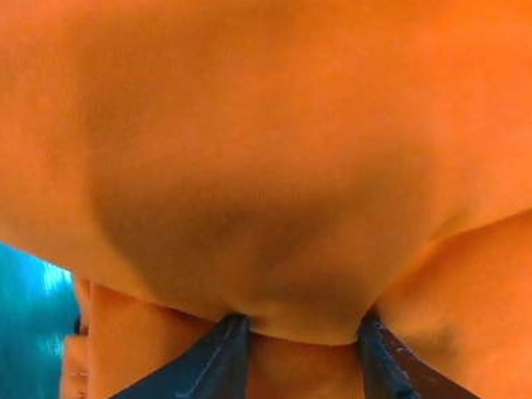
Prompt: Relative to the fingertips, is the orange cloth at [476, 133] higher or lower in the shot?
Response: Higher.

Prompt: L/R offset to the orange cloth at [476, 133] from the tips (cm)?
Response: Right 3.9 centimetres.

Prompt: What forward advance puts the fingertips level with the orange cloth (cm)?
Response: 1.8 centimetres.

